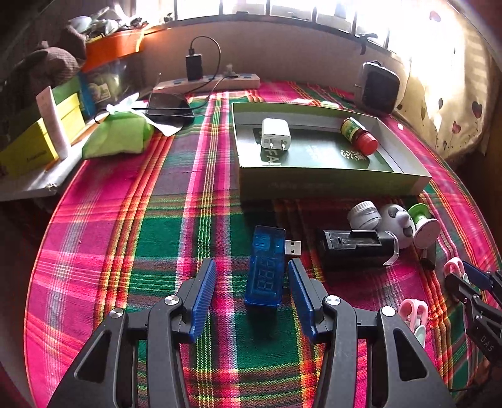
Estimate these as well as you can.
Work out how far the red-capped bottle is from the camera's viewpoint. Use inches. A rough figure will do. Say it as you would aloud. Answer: Eight inches
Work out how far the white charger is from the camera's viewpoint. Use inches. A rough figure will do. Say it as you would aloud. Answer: Eight inches
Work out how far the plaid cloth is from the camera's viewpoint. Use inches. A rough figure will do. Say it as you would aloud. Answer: Five inches
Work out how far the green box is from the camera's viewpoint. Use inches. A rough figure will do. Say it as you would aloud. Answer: Six inches
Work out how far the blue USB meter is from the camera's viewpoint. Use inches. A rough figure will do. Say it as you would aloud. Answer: Four inches
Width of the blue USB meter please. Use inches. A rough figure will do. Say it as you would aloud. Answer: One inch
